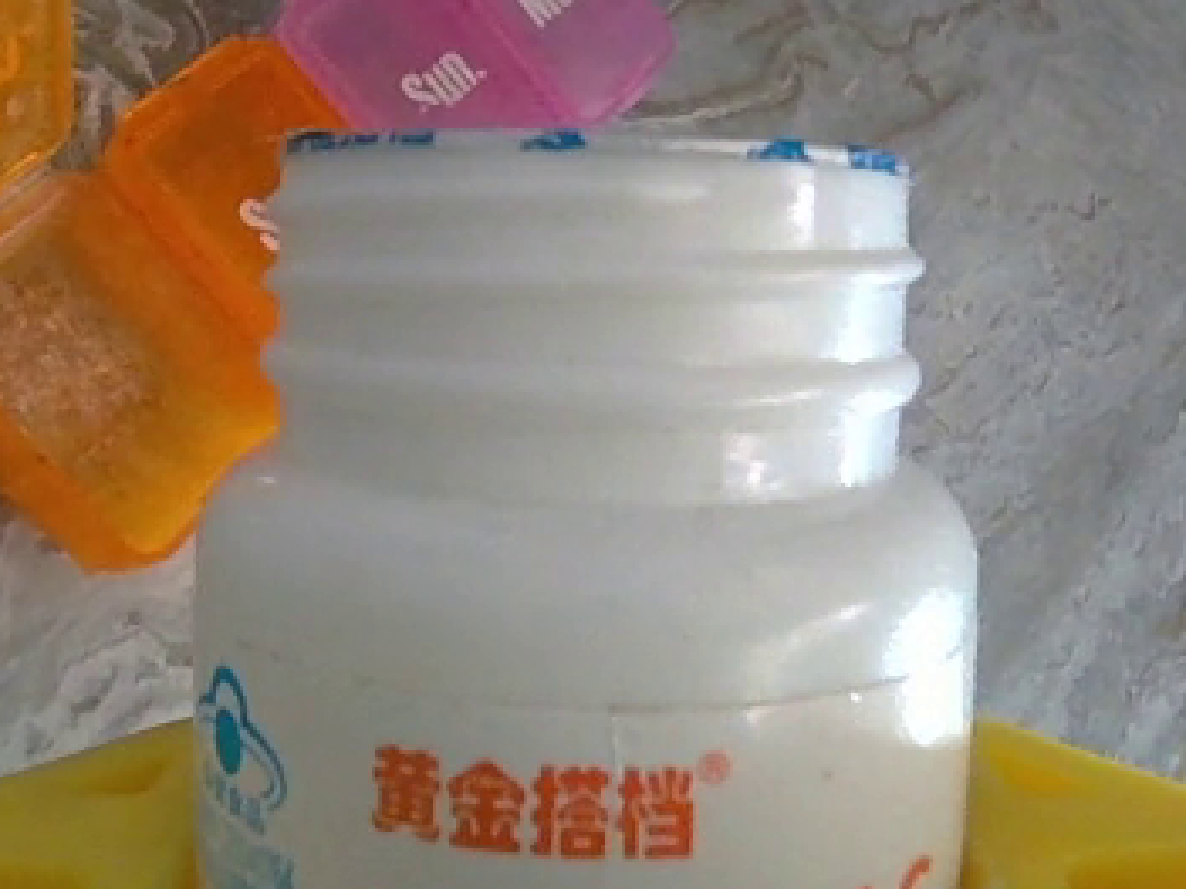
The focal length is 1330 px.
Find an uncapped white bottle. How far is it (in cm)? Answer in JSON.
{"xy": [582, 599], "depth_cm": 6.2}
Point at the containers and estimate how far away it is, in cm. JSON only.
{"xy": [96, 329], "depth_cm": 14.4}
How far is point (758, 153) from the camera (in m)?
0.066
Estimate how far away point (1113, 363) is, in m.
0.279
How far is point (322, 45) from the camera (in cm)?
16.7
